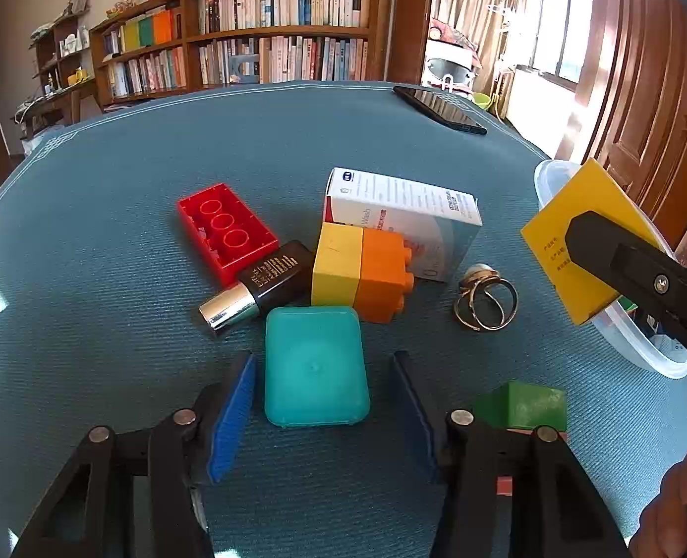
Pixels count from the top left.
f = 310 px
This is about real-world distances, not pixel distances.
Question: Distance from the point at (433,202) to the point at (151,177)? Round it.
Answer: Around 9 inches.

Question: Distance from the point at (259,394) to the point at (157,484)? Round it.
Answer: Around 3 inches.

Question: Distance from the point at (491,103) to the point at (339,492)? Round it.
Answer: Around 188 inches.

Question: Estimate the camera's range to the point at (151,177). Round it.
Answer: Around 8 inches.

